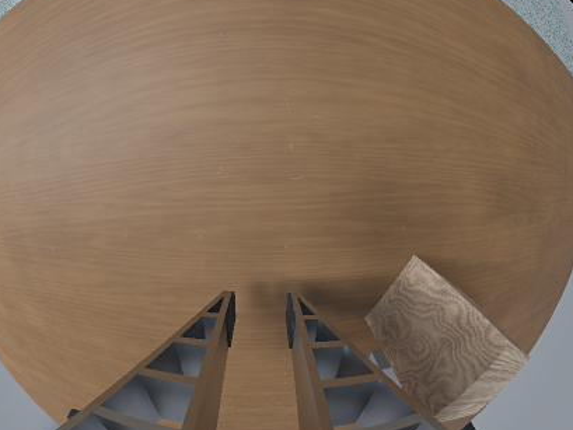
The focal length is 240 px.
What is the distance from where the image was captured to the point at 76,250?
0.106 m

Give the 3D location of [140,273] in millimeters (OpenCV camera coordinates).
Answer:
(-84, 34, 116)

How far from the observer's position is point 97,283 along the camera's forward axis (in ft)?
0.376

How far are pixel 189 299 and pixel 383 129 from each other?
0.463 feet

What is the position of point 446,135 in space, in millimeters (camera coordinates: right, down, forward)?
(95, -48, 114)

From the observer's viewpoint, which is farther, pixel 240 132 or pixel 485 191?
pixel 485 191

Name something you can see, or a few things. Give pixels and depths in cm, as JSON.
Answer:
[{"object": "block", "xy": [443, 343], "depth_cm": 8.4}]

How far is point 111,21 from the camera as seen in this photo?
0.240 ft

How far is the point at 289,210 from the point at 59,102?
0.489ft

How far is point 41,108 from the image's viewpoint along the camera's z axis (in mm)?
78

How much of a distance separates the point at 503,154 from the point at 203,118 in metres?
0.203

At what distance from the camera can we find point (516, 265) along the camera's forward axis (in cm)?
16.0

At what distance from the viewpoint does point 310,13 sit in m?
0.089

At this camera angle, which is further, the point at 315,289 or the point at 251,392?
the point at 251,392

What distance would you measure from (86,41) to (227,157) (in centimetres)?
11.5

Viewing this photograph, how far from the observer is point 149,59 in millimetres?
85

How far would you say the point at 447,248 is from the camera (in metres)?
0.137
